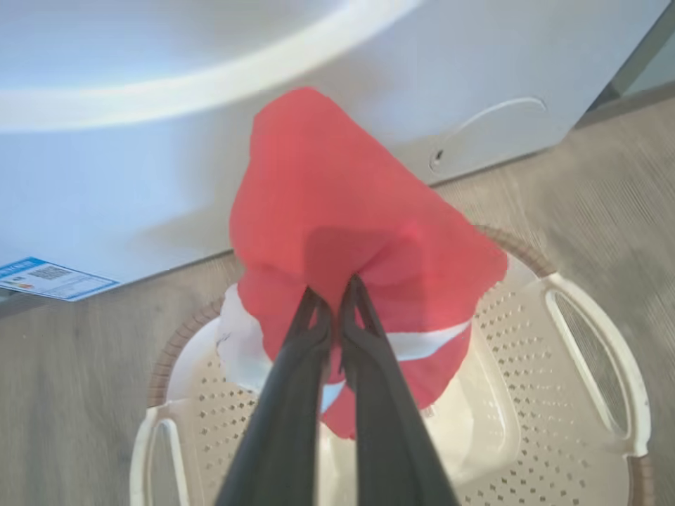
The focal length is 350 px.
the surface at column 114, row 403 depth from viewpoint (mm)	436
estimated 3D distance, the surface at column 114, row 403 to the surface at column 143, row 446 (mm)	245
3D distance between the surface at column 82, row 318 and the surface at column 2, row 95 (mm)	402
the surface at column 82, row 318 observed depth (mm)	485
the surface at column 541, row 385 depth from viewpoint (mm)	268
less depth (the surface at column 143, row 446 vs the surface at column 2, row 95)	surface at column 2, row 95
